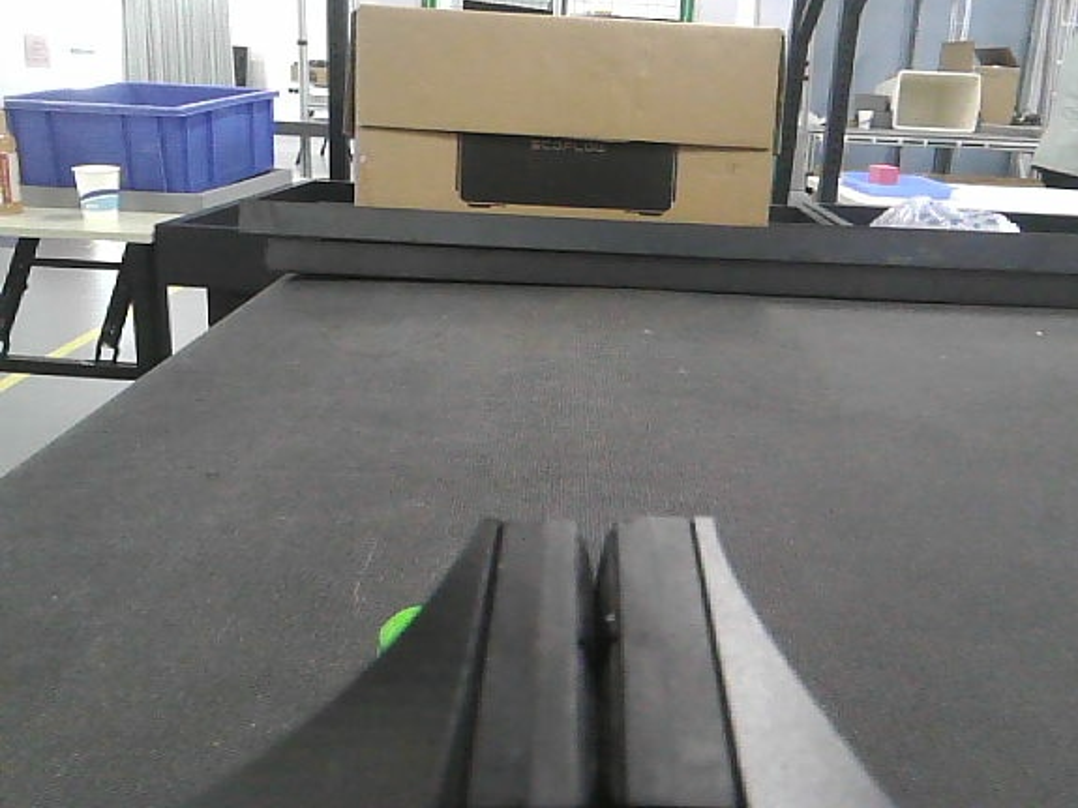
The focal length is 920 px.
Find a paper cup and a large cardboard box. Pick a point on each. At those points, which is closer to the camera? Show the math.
Paper cup: pixel (98, 180), depth: about 143.9 cm
Large cardboard box: pixel (494, 113), depth: about 97.8 cm
Compare the depths: 97.8 < 143.9
Answer: large cardboard box
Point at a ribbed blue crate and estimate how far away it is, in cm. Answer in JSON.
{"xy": [177, 137], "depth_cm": 151.0}
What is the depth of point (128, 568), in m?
0.431
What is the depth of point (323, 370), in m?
0.713
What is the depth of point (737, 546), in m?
0.474
